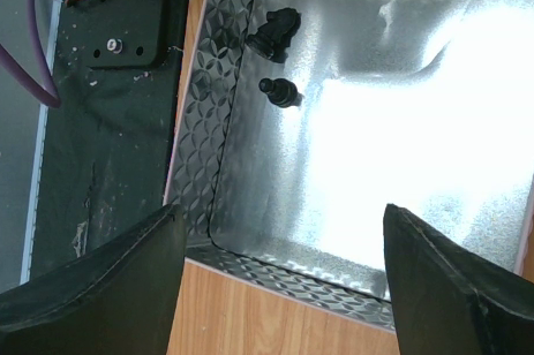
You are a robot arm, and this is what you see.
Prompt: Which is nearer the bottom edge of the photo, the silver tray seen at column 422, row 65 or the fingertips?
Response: The fingertips.

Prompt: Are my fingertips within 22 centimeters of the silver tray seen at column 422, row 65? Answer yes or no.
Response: Yes.

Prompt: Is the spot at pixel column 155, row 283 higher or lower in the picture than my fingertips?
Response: Lower.

